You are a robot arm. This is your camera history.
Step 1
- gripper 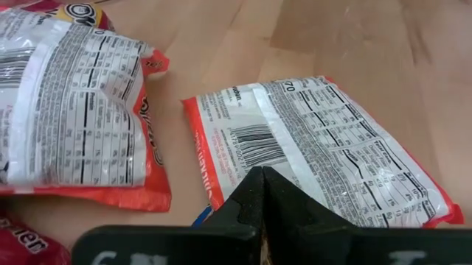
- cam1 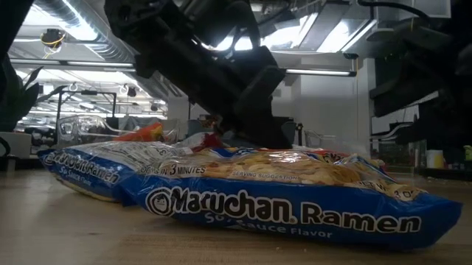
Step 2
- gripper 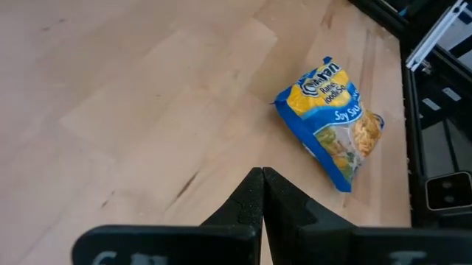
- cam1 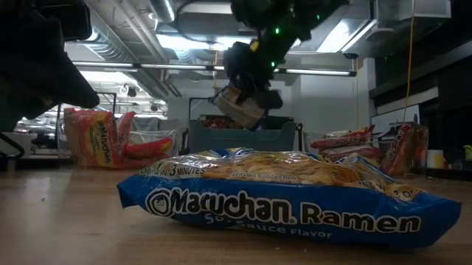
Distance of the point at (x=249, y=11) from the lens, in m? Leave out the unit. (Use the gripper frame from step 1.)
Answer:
0.21
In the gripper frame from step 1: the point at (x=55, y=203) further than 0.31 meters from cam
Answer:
No
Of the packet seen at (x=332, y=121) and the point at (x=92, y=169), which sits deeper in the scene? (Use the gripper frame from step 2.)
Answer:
packet seen at (x=332, y=121)
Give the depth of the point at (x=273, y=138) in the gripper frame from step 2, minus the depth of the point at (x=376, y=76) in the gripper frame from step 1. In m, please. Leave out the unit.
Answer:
0.07
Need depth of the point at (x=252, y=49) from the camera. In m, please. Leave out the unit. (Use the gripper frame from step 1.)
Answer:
0.19
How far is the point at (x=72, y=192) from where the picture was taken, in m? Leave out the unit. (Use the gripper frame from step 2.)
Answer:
0.15
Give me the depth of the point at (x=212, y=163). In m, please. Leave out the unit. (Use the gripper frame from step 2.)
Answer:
0.20
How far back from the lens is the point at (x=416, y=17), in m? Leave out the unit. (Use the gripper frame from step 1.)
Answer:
0.21
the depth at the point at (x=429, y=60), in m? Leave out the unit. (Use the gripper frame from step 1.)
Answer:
0.18
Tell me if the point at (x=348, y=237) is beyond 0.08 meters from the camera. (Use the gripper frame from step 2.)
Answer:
No
